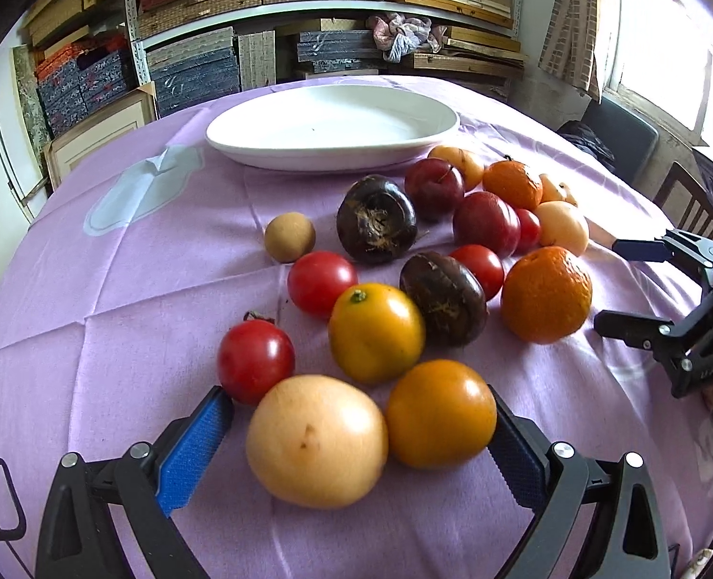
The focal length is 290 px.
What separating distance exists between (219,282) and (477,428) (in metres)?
0.14

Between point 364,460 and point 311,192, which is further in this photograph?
point 311,192

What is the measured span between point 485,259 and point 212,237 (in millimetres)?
165

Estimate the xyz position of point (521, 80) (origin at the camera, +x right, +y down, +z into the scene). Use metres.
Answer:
(0.968, -1.247, 1.194)

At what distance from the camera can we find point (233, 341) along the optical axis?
0.10m

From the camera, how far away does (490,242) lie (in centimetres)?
14.0

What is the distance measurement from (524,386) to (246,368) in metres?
0.12

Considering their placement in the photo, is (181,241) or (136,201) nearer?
(181,241)

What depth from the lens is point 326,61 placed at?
1.03 m

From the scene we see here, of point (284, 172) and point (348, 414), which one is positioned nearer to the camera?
point (348, 414)

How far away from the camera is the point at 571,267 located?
102 millimetres

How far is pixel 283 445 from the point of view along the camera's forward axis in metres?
0.07

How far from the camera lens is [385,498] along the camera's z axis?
0.285ft

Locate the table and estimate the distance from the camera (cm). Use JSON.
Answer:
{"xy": [113, 291], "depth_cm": 14.9}

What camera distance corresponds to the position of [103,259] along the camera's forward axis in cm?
17.0

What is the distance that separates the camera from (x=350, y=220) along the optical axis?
5.69 inches

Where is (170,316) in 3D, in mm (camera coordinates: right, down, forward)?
(-102, 14, 137)

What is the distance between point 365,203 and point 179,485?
0.468ft
